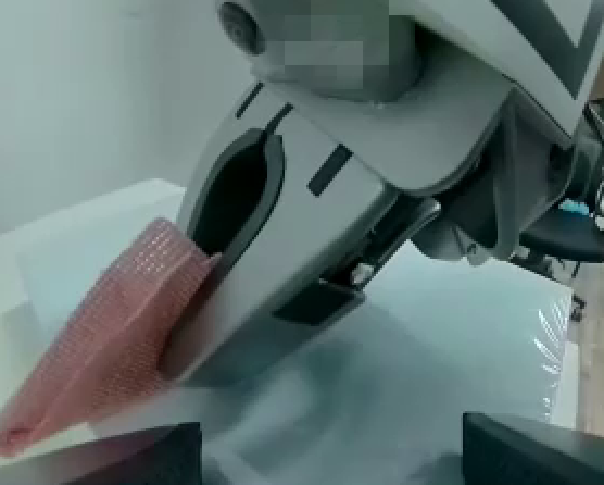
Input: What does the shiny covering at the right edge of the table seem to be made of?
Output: It seems to be made of clear plastic film.
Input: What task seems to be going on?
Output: Handling a cloth with robot grippers
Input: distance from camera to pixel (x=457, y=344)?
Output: approx. 15.3 cm
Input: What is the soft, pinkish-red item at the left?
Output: It looks like a piece of textured cloth.
